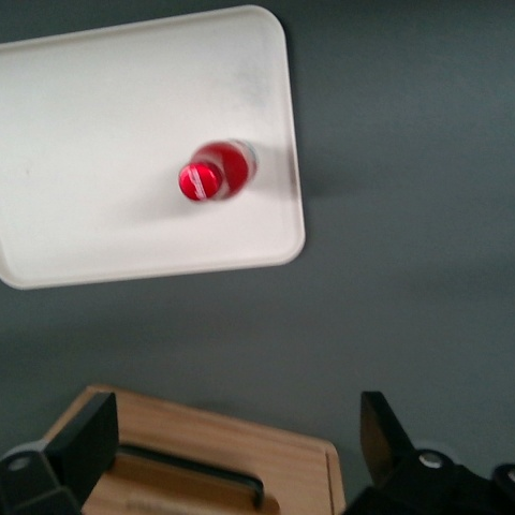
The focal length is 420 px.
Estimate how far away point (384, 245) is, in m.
0.47
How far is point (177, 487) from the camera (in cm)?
42.1
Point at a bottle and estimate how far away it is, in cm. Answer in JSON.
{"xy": [218, 171], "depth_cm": 28.7}
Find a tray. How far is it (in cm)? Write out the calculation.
Position in the image: (75, 128)
Endpoints: (105, 28), (138, 276)
Span in pixels = sqrt((138 - 105)^2 + (276 - 28)^2) = 250 px
Real span: about 27.1 cm
Depth = focal length * real span / span in pixels = 420 * 27.1 / 250 = 45.5 cm
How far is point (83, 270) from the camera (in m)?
0.50
